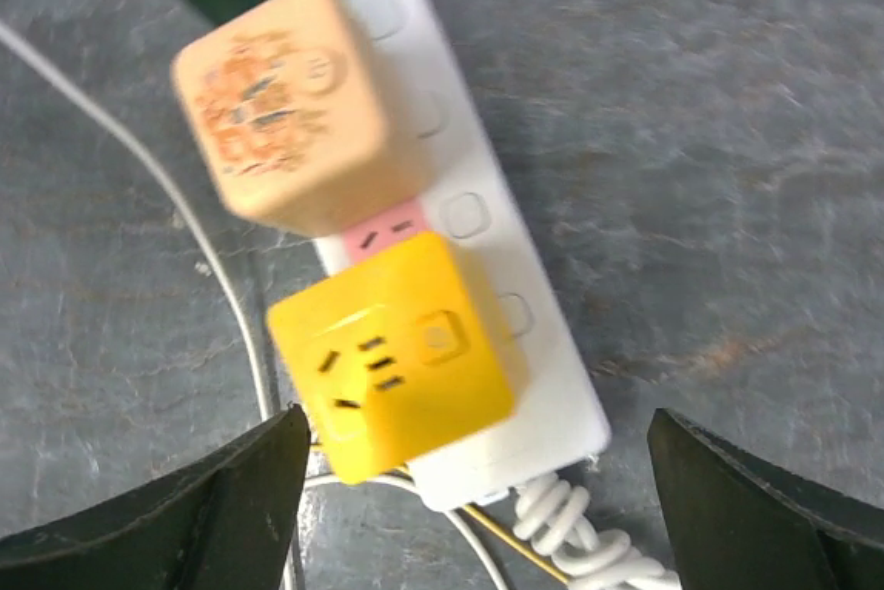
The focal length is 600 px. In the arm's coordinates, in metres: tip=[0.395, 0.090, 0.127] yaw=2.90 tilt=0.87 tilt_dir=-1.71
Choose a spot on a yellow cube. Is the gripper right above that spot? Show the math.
Yellow cube: at (399, 347)
Spot straight below the gripper: (489, 413)
Offset right in the image ≈ -0.026 m
Offset up in the image ≈ 0.018 m
Image right, in the arm's axes = (cos(yaw), sin(yaw)) = (cos(2.90), sin(2.90)) = (-0.971, 0.239)
Image up, in the arm's axes = (-sin(yaw), cos(yaw)) = (-0.239, -0.971)
Move = offset right * image right + offset up * image up = -0.026 * (-0.971, 0.239) + 0.018 * (-0.239, -0.971) = (0.021, -0.024) m
New position = tip + move = (0.395, 0.090) + (0.021, -0.024) = (0.416, 0.066) m
Distance to move = sqrt(0.021^2 + (-0.024)^2) = 0.032 m
Lined up (within 0.02 m)? 0.032 >= 0.02, so no
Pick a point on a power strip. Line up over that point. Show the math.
Power strip: at (559, 427)
Spot straight below the gripper: (489, 413)
Offset right in the image ≈ 0.020 m
Offset up in the image ≈ -0.013 m
Image right, in the arm's axes = (cos(yaw), sin(yaw)) = (cos(2.90), sin(2.90)) = (-0.971, 0.239)
Image up, in the arm's axes = (-sin(yaw), cos(yaw)) = (-0.239, -0.971)
Move = offset right * image right + offset up * image up = 0.020 * (-0.971, 0.239) + (-0.013) * (-0.239, -0.971) = (-0.016, 0.017) m
New position = tip + move = (0.395, 0.090) + (-0.016, 0.017) = (0.379, 0.107) m
Distance to move = sqrt((-0.016)^2 + 0.017^2) = 0.023 m
Lined up to begin with (within 0.02 m)? 0.023 >= 0.02, so no
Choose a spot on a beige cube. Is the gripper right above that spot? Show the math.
Beige cube: at (290, 99)
Spot straight below the gripper: (489, 413)
Offset right in the image ≈ -0.057 m
Offset up in the image ≈ 0.091 m
Image right, in the arm's axes = (cos(yaw), sin(yaw)) = (cos(2.90), sin(2.90)) = (-0.971, 0.239)
Image up, in the arm's axes = (-sin(yaw), cos(yaw)) = (-0.239, -0.971)
Move = offset right * image right + offset up * image up = -0.057 * (-0.971, 0.239) + 0.091 * (-0.239, -0.971) = (0.034, -0.102) m
New position = tip + move = (0.395, 0.090) + (0.034, -0.102) = (0.429, -0.012) m
Distance to move = sqrt(0.034^2 + (-0.102)^2) = 0.108 m
Lined up (within 0.02 m)? 0.108 >= 0.02, so no
